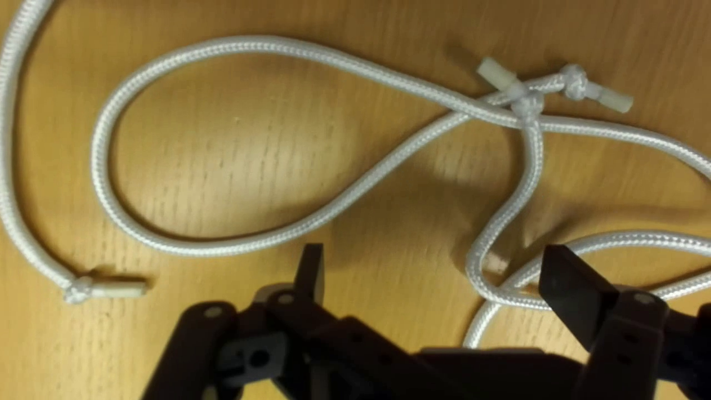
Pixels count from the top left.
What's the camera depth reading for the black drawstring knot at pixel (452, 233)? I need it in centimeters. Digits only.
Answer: not in this picture
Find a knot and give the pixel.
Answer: (78, 289)
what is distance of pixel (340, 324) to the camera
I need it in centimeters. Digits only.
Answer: 9.5
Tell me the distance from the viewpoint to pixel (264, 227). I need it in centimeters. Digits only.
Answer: 17.0
